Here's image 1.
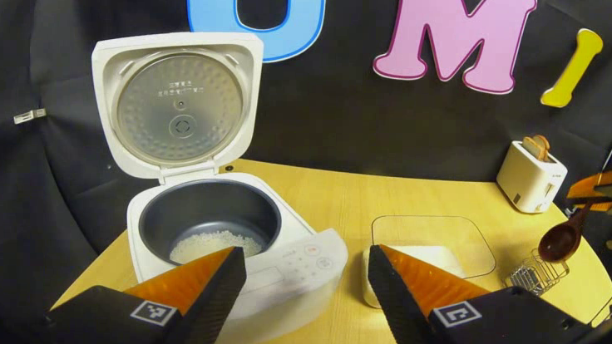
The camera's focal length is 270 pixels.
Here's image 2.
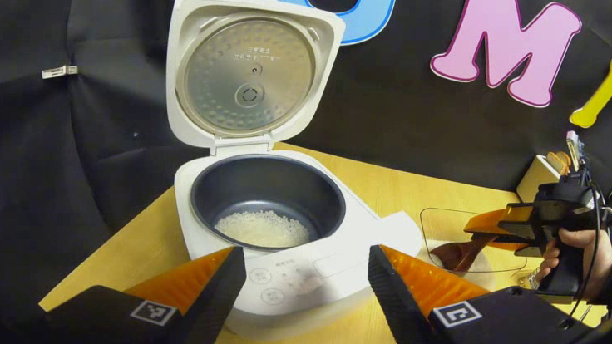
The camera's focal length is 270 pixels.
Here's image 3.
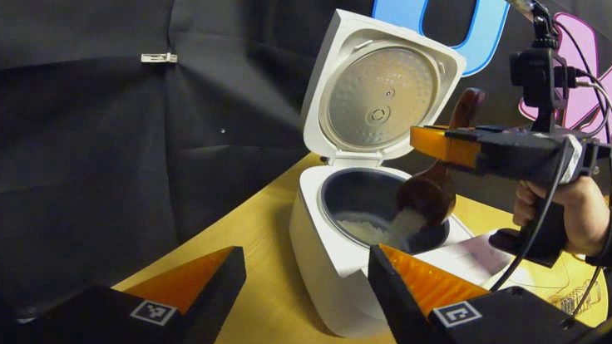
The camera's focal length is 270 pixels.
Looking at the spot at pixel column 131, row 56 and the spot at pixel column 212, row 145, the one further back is the spot at pixel column 212, row 145.
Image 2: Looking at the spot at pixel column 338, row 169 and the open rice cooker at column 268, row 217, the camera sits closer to the open rice cooker at column 268, row 217.
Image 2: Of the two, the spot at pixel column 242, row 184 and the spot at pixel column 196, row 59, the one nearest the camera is the spot at pixel column 196, row 59.
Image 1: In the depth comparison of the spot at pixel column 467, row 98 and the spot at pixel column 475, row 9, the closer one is the spot at pixel column 475, row 9.
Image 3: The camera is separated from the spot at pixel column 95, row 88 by 41.9 centimetres.
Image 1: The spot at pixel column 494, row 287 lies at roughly 36.6 centimetres from the camera.
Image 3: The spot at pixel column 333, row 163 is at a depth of 44.2 centimetres.
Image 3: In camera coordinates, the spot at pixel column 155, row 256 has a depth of 77.1 centimetres.
